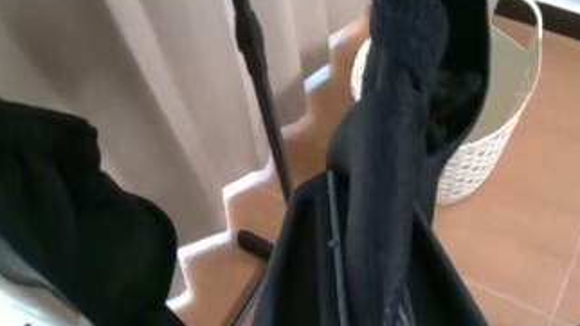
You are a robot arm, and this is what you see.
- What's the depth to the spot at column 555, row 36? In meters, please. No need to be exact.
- I'd say 1.78 m.
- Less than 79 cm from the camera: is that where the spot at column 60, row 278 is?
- Yes.
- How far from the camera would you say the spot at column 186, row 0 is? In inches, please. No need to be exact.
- I'd say 40 in.
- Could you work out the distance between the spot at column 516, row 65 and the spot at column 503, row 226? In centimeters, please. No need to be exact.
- Roughly 40 cm in a straight line.
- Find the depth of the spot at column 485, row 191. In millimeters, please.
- 1519 mm.
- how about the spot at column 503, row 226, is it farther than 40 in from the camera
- Yes.
